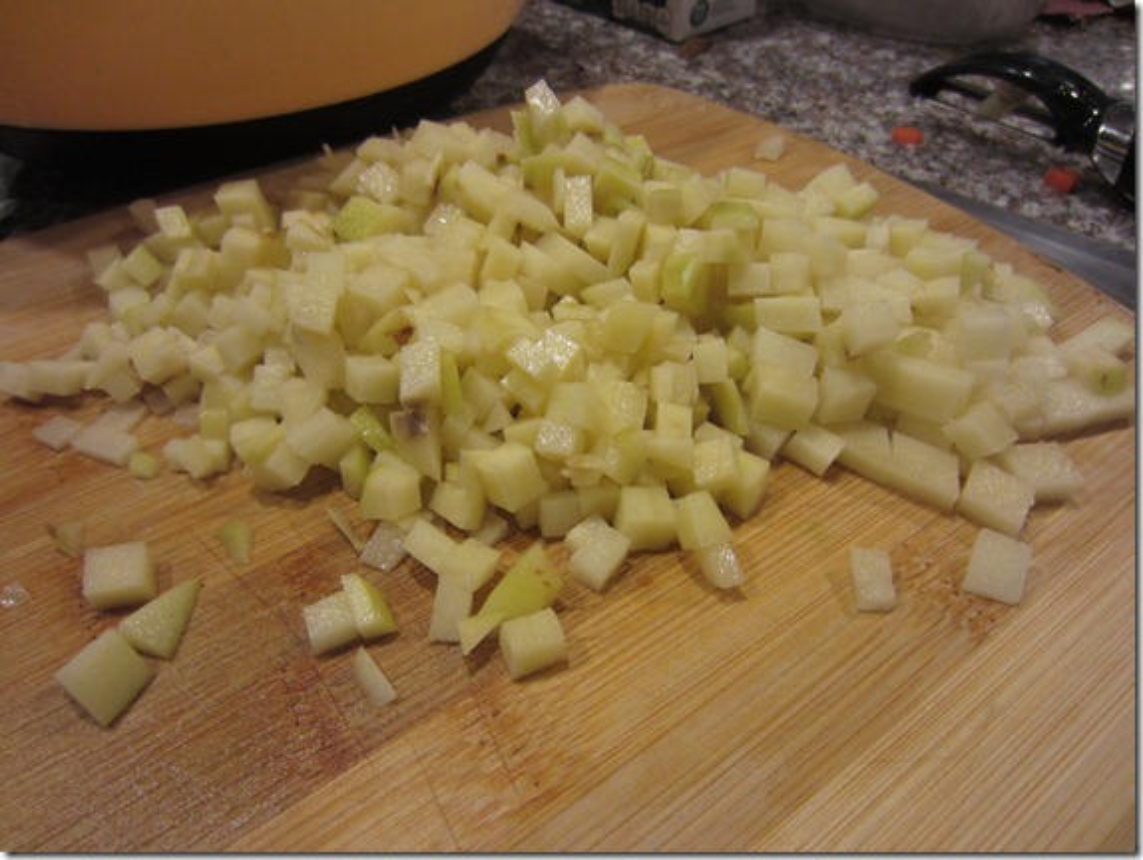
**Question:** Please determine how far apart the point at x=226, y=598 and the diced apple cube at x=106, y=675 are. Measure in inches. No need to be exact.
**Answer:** approx. 1in

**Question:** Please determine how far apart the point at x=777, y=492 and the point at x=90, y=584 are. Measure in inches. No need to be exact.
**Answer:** approx. 5in

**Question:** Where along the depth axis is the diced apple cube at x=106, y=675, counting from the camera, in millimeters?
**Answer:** approx. 195mm

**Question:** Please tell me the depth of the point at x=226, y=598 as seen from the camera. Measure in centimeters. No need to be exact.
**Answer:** approx. 21cm

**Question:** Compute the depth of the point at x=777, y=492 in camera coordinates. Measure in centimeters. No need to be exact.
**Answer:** approx. 23cm

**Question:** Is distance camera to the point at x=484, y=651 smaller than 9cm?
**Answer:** no

